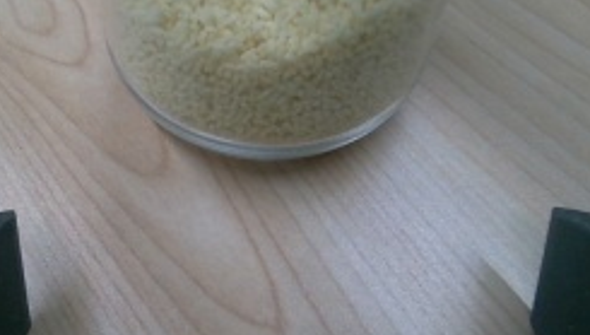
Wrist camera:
Point <186, 259> — depth? Answer in inches. Answer in JSON.
Answer: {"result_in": 4.7}
Point <311, 321> — depth? Answer in inches. Answer in JSON.
Answer: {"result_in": 4.5}
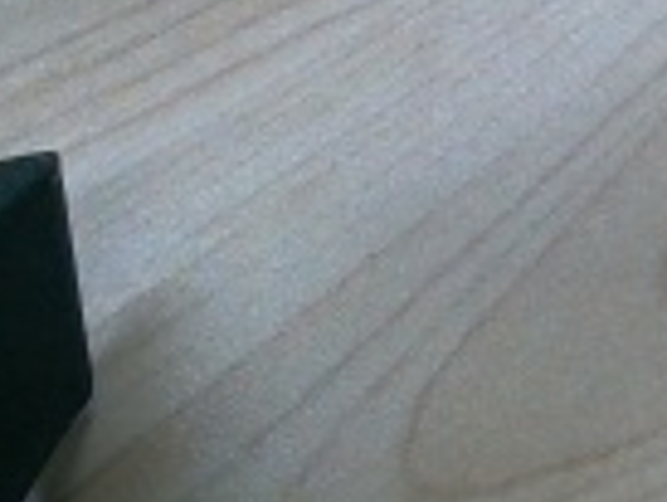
Point <396, 260> — depth? Answer in inches. Answer in JSON.
Answer: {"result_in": 3.2}
Point <523, 31> — depth? Answer in inches. Answer in JSON.
Answer: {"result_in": 3.4}
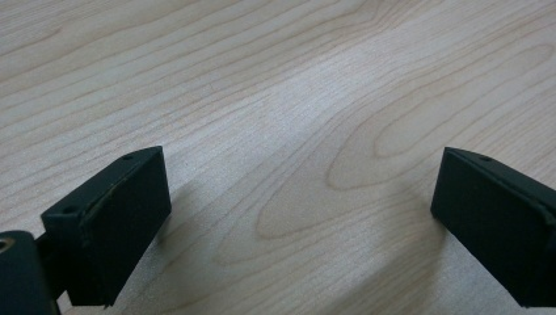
Point <231, 242> — depth? Answer in inches. Answer in JSON.
Answer: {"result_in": 2.9}
Point <321, 49> — depth? Answer in inches. Answer in JSON.
Answer: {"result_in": 3.8}
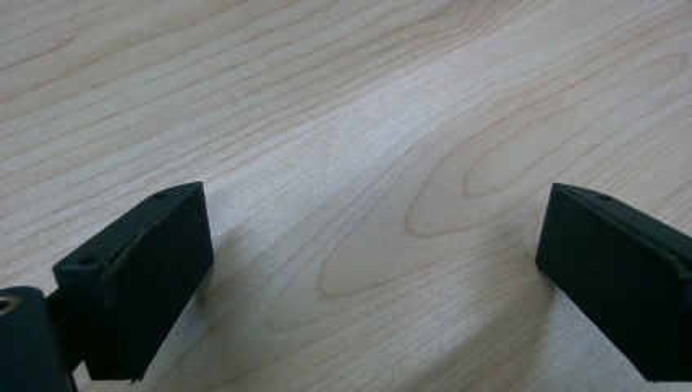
Point <627, 26> — depth? Answer in inches. Answer in JSON.
Answer: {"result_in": 4.0}
Point <116, 126> — depth? Answer in inches. Answer in JSON.
Answer: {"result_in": 3.4}
